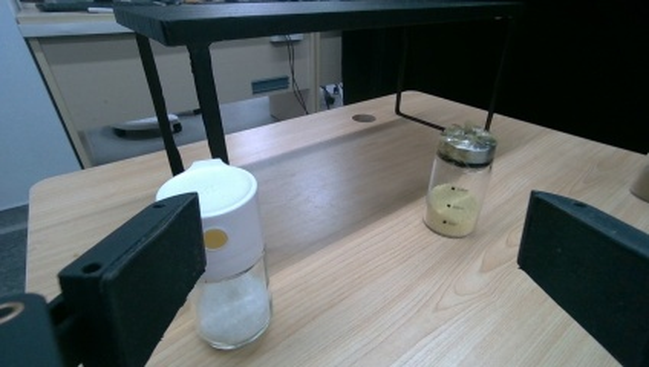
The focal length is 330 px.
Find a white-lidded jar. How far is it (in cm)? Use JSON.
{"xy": [230, 294], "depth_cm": 25.1}
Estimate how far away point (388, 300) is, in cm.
33.0
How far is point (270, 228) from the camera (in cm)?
43.1
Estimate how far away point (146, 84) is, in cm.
150.9
